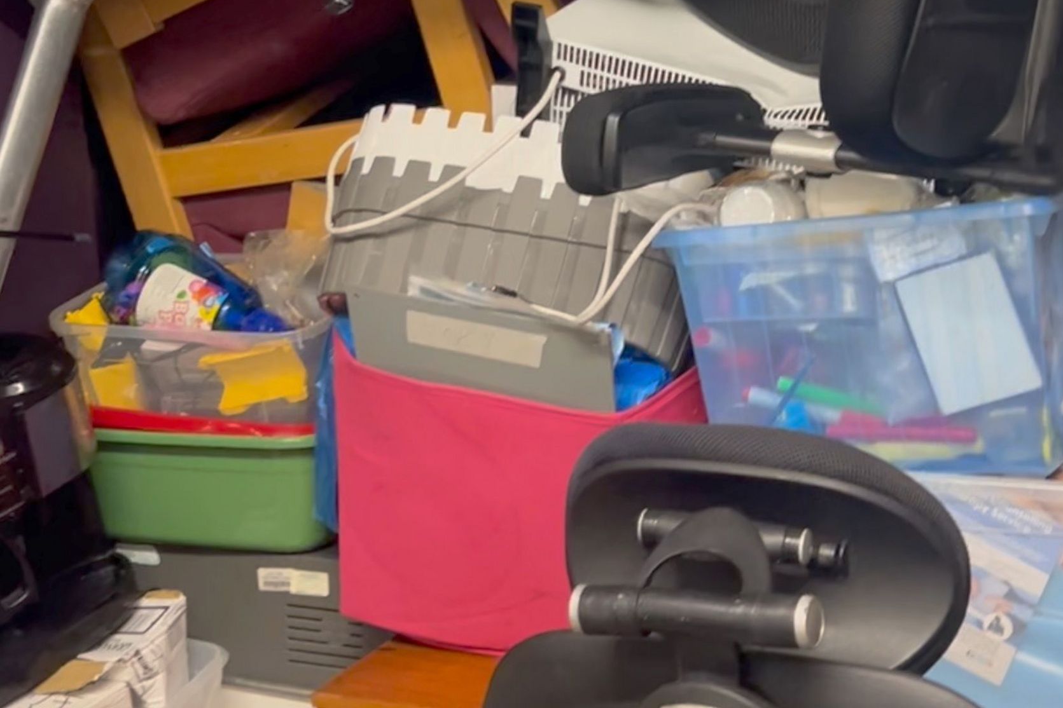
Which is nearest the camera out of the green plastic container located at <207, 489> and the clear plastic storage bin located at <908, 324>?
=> clear plastic storage bin
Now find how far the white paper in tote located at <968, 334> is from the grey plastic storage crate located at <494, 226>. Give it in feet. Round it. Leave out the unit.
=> 2
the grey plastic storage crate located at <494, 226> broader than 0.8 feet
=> Yes.
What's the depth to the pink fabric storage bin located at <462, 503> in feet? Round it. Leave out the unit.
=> 7
